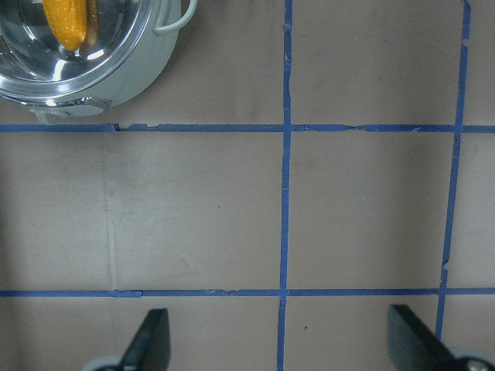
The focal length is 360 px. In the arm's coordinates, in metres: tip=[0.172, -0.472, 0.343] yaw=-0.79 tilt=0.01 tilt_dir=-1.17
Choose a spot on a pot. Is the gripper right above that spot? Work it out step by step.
Pot: pixel (124, 53)
Spot straight below the gripper: (256, 203)
Error right in the image ≈ -0.126 m
Error up in the image ≈ 0.168 m
Image right, in the arm's axes = (cos(yaw), sin(yaw)) = (cos(-0.79), sin(-0.79)) = (0.704, -0.710)
Image up, in the arm's axes = (-sin(yaw), cos(yaw)) = (0.710, 0.704)
Move = error right · image right + error up · image up = -0.126 · (0.704, -0.710) + 0.168 · (0.710, 0.704) = (0.031, 0.208) m
Goal = tip + move = (0.172, -0.472) + (0.031, 0.208) = (0.203, -0.264) m
Distance to move = √(0.031² + 0.208²) = 0.210 m
Lined up (within 0.02 m)? 0.210 ≥ 0.02, so no
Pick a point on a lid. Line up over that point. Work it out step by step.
Lid: pixel (39, 69)
Spot straight below the gripper: (256, 203)
Error right in the image ≈ -0.241 m
Error up in the image ≈ 0.169 m
Image right, in the arm's axes = (cos(yaw), sin(yaw)) = (cos(-0.79), sin(-0.79)) = (0.704, -0.710)
Image up, in the arm's axes = (-sin(yaw), cos(yaw)) = (0.710, 0.704)
Move = error right · image right + error up · image up = -0.241 · (0.704, -0.710) + 0.169 · (0.710, 0.704) = (-0.050, 0.290) m
Goal = tip + move = (0.172, -0.472) + (-0.050, 0.290) = (0.122, -0.182) m
Distance to move = √((-0.050)² + 0.290²) = 0.294 m
Lined up already (within 0.02 m)? 0.294 ≥ 0.02, so no
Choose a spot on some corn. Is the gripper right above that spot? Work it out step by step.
Corn: pixel (66, 15)
Spot straight below the gripper: (256, 203)
Error right in the image ≈ -0.205 m
Error up in the image ≈ 0.225 m
Image right, in the arm's axes = (cos(yaw), sin(yaw)) = (cos(-0.79), sin(-0.79)) = (0.704, -0.710)
Image up, in the arm's axes = (-sin(yaw), cos(yaw)) = (0.710, 0.704)
Move = error right · image right + error up · image up = -0.205 · (0.704, -0.710) + 0.225 · (0.710, 0.704) = (0.015, 0.304) m
Goal = tip + move = (0.172, -0.472) + (0.015, 0.304) = (0.187, -0.168) m
Distance to move = √(0.015² + 0.304²) = 0.304 m
Lined up (within 0.02 m)? 0.304 ≥ 0.02, so no
